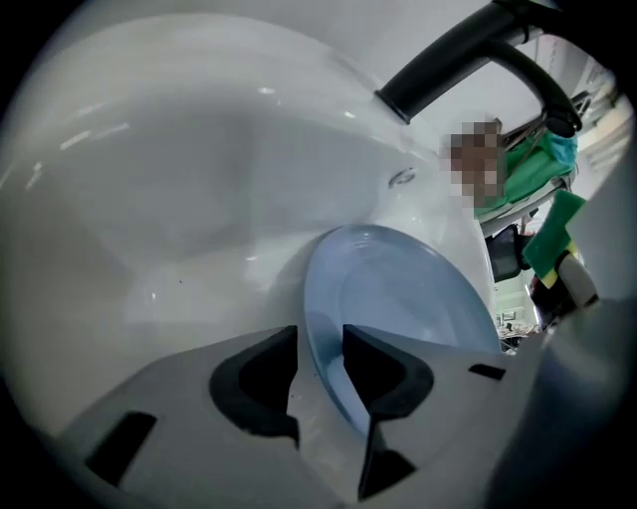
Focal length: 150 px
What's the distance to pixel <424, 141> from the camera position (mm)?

132

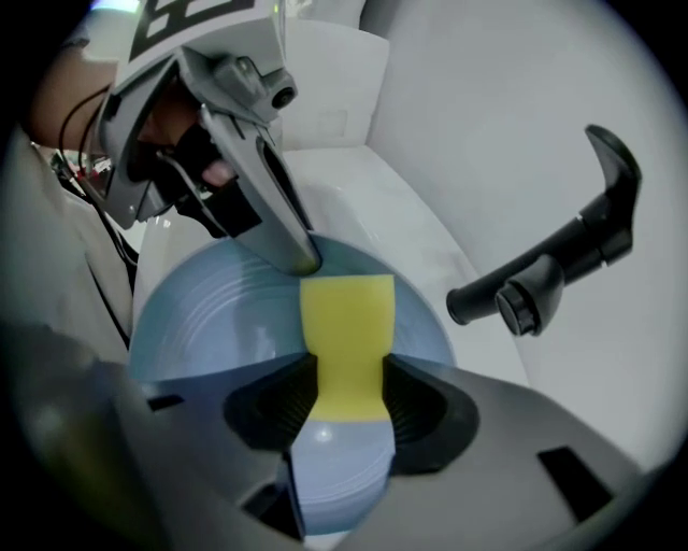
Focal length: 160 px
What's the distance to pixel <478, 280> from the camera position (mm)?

141

